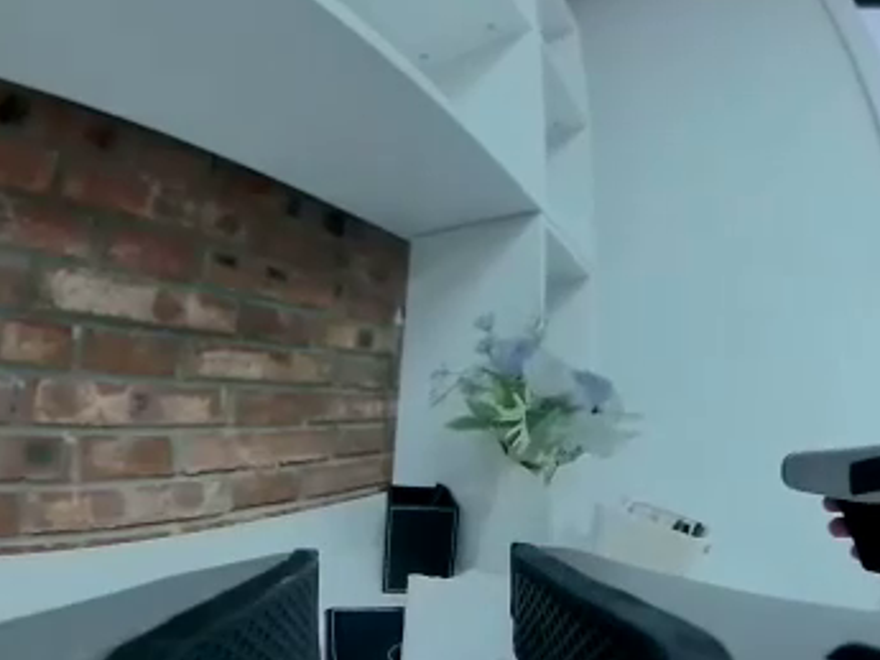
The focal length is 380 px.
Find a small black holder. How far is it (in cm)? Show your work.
Location: (424, 516)
Edge pixels: (386, 538), (455, 538)
Size in the image = 455 - 386 = 69 px
Physical size ≈ 8.4 cm
Distance from the camera = focal length · physical size / size in the image = 380 · 8.4 / 69 = 46.3 cm
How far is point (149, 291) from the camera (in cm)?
38.7
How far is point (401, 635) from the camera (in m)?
0.224
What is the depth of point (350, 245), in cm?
61.9
